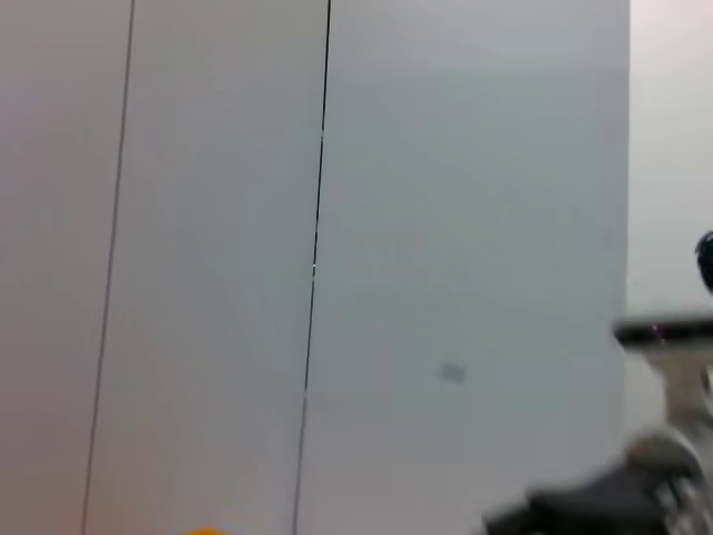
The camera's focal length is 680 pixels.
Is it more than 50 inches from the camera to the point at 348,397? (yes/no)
No
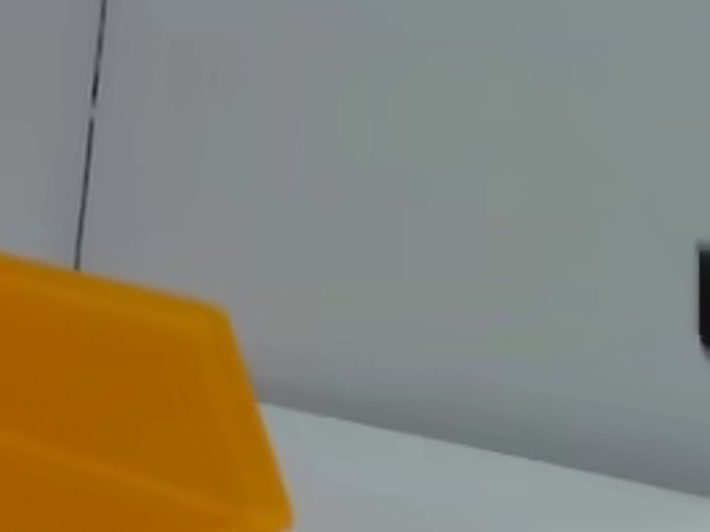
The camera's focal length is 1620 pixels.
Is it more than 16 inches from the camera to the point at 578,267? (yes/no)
Yes
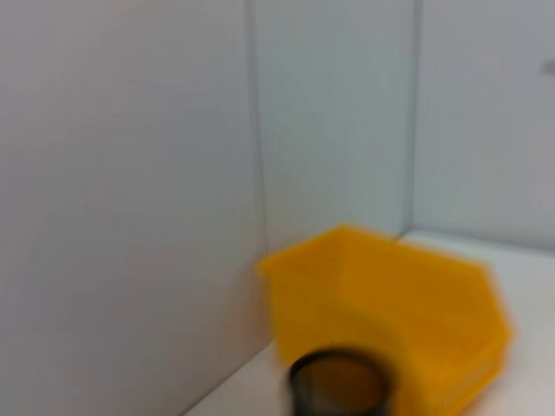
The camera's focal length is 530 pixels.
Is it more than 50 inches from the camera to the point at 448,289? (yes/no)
No
